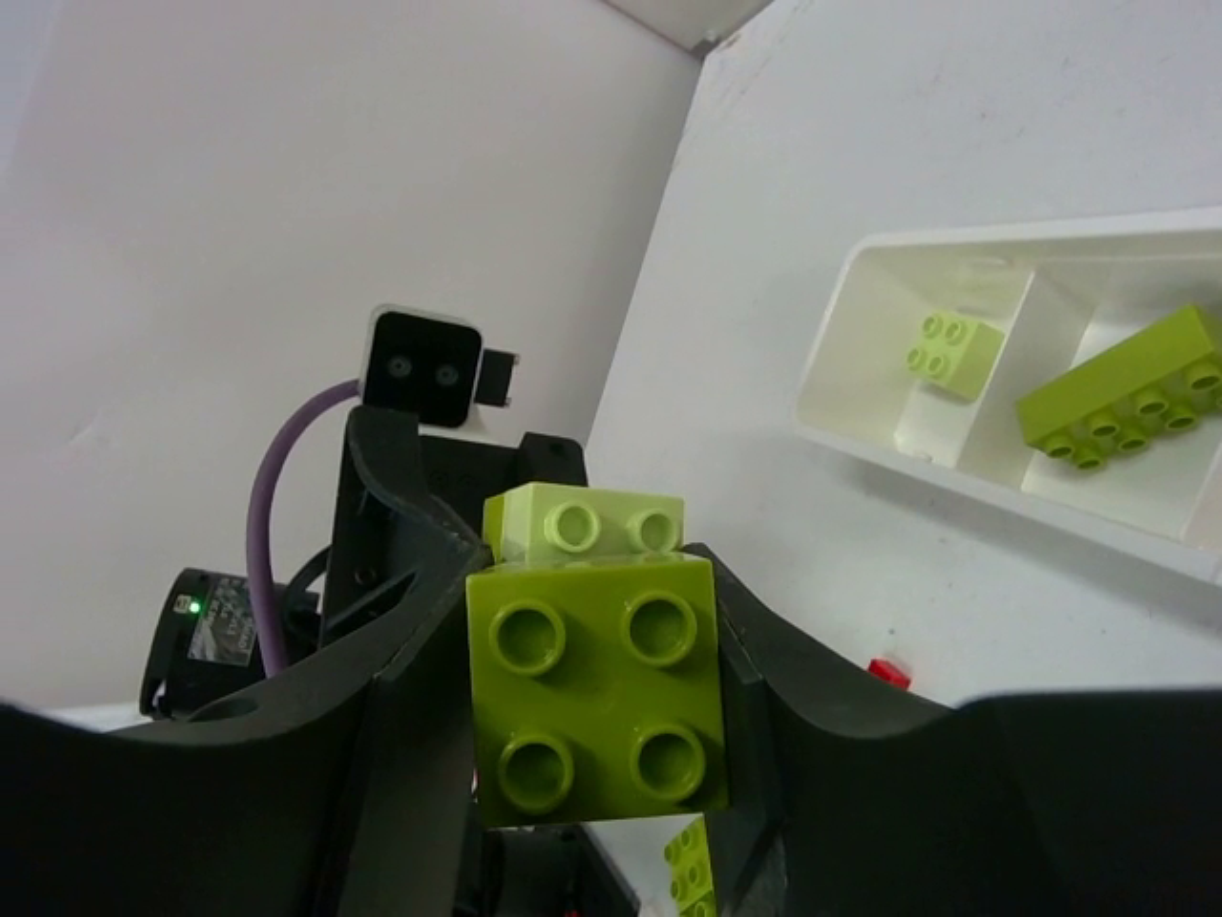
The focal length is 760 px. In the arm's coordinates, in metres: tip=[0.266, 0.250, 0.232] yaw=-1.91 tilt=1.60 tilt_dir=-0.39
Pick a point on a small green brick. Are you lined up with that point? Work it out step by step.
Small green brick: at (684, 851)
Spot straight below the gripper: (588, 561)
Gap right in the picture ≈ -0.206 m (measured in the arm's xy plane; from this camera angle, the point appears right of the landing spot)
Gap up in the picture ≈ 0.018 m (measured in the arm's xy plane; from this camera angle, the point appears below the landing spot)
Picture right, in the arm's axes = (cos(yaw), sin(yaw)) = (cos(-1.91), sin(-1.91)) = (-0.333, -0.943)
Picture up, in the arm's axes = (-sin(yaw), cos(yaw)) = (0.943, -0.333)
Move = gap right × picture right + gap up × picture up = -0.206 × (-0.333, -0.943) + 0.018 × (0.943, -0.333) = (0.086, 0.188) m
Goal = tip + move = (0.266, 0.250) + (0.086, 0.188) = (0.352, 0.438) m
Length of the move = √(0.086² + 0.188²) = 0.207 m
Lined up (within 0.02 m)? 0.207 ≥ 0.02, so no
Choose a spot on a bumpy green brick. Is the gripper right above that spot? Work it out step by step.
Bumpy green brick: at (1152, 383)
Spot straight below the gripper: (588, 561)
Gap right in the picture ≈ 0.055 m
Gap up in the picture ≈ 0.090 m
Picture right, in the arm's axes = (cos(yaw), sin(yaw)) = (cos(-1.91), sin(-1.91)) = (-0.333, -0.943)
Picture up, in the arm's axes = (-sin(yaw), cos(yaw)) = (0.943, -0.333)
Move = gap right × picture right + gap up × picture up = 0.055 × (-0.333, -0.943) + 0.090 × (0.943, -0.333) = (0.067, -0.082) m
Goal = tip + move = (0.266, 0.250) + (0.067, -0.082) = (0.333, 0.168) m
Length of the move = √(0.067² + (-0.082)²) = 0.106 m
Lined up (within 0.02 m)? 0.106 ≥ 0.02, so no
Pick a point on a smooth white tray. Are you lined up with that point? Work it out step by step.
Smooth white tray: at (1066, 287)
Spot straight below the gripper: (588, 561)
Gap right in the picture ≈ 0.049 m
Gap up in the picture ≈ 0.154 m
Picture right, in the arm's axes = (cos(yaw), sin(yaw)) = (cos(-1.91), sin(-1.91)) = (-0.333, -0.943)
Picture up, in the arm's axes = (-sin(yaw), cos(yaw)) = (0.943, -0.333)
Move = gap right × picture right + gap up × picture up = 0.049 × (-0.333, -0.943) + 0.154 × (0.943, -0.333) = (0.129, -0.097) m
Goal = tip + move = (0.266, 0.250) + (0.129, -0.097) = (0.395, 0.153) m
Length of the move = √(0.129² + (-0.097)²) = 0.161 m
Lined up (within 0.02 m)? 0.161 ≥ 0.02, so no
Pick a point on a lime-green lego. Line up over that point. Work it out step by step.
Lime-green lego: at (596, 688)
Spot straight below the gripper: (588, 561)
Gap right in the picture ≈ 0.029 m
Gap up in the picture ≈ -0.043 m
Picture right, in the arm's axes = (cos(yaw), sin(yaw)) = (cos(-1.91), sin(-1.91)) = (-0.333, -0.943)
Picture up, in the arm's axes = (-sin(yaw), cos(yaw)) = (0.943, -0.333)
Move = gap right × picture right + gap up × picture up = 0.029 × (-0.333, -0.943) + (-0.043) × (0.943, -0.333) = (-0.050, -0.013) m
Goal = tip + move = (0.266, 0.250) + (-0.050, -0.013) = (0.216, 0.237) m
Length of the move = √((-0.050)² + (-0.013)²) = 0.052 m
Lined up already (within 0.02 m)? 0.052 ≥ 0.02, so no
